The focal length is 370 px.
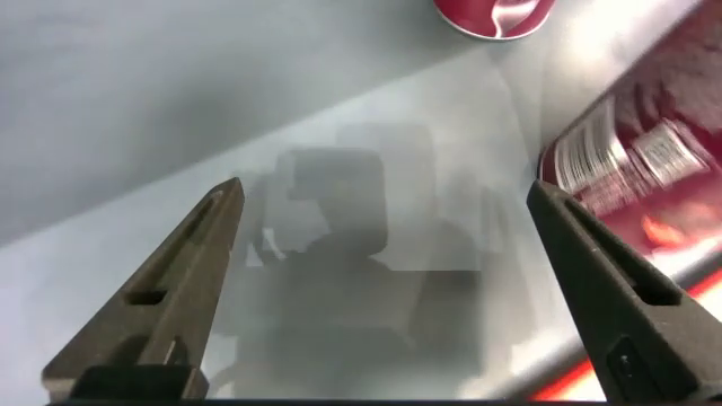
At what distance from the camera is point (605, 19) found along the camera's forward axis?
0.686ft

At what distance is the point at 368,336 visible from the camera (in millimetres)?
142

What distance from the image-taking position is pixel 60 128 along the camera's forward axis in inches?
6.78

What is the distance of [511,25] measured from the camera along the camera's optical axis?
0.612 ft

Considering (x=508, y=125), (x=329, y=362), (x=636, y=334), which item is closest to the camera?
(x=636, y=334)

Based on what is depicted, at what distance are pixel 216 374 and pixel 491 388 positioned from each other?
0.10 meters

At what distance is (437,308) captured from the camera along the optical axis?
146mm

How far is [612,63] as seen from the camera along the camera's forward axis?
197mm

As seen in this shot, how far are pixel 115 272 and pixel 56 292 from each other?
2.2 centimetres

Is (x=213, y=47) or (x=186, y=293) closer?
(x=186, y=293)

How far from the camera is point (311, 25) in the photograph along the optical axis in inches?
7.88

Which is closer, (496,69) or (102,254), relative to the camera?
(102,254)

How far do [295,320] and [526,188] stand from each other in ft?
0.38

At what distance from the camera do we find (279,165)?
16.8cm

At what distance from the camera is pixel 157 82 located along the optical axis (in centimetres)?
18.3

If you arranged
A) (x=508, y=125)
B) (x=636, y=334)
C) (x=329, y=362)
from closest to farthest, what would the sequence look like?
(x=636, y=334)
(x=329, y=362)
(x=508, y=125)

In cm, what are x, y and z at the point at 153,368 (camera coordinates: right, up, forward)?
(-3.7, -2.8, 6.5)

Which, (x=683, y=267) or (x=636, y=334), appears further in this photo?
(x=683, y=267)

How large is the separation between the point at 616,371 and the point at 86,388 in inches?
4.20

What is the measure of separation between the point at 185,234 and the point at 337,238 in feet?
0.23

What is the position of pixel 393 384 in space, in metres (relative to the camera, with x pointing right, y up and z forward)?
(0.012, -0.064, 0.135)

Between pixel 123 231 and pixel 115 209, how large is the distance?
12 mm

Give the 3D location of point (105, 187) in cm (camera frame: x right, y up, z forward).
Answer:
(-11.2, 1.0, 16.2)
